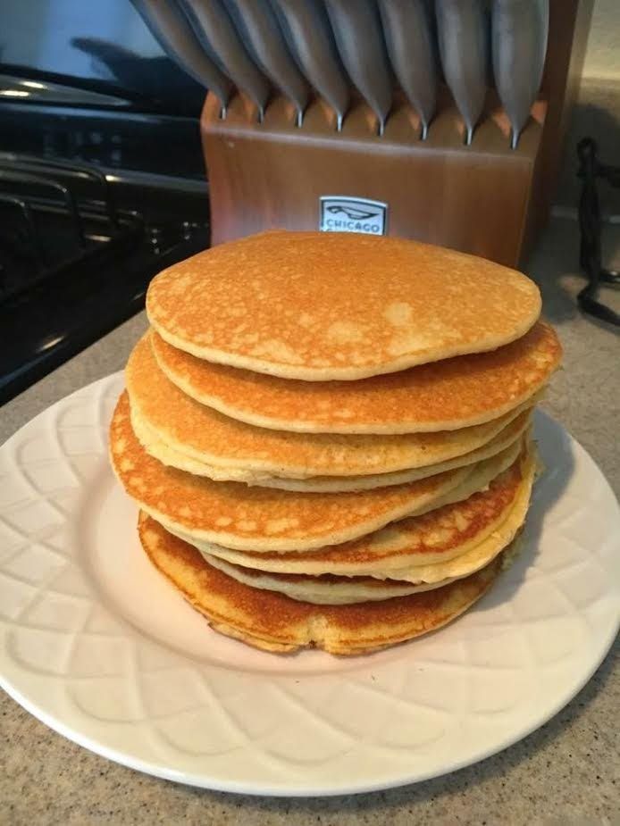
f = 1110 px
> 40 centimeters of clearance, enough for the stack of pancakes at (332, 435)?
Yes
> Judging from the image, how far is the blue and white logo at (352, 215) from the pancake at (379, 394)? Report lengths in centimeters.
22
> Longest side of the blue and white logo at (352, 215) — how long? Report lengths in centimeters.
4
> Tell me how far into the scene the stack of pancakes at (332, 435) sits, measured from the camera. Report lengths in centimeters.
40
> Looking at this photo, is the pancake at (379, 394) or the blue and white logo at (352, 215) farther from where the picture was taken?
blue and white logo
